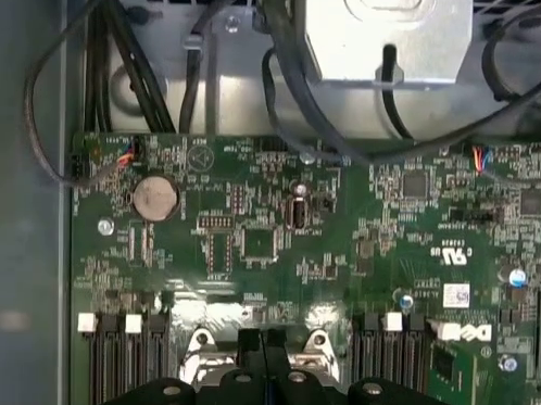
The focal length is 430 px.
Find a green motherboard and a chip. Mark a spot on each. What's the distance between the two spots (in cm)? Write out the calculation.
Green motherboard: pixel (438, 274), depth ≈ 20.7 cm
Chip: pixel (416, 178), depth ≈ 20.6 cm
Offset across the image ≈ 4.7 cm
Depth offset = 20.7 - 20.6 = 0.1 cm
Total distance = √(offset across the image² + depth offset²) = √(4.7² + 0.1²) = 4.7 cm
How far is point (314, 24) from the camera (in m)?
0.121
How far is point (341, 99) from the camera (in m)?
0.217
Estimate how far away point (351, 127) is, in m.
0.217
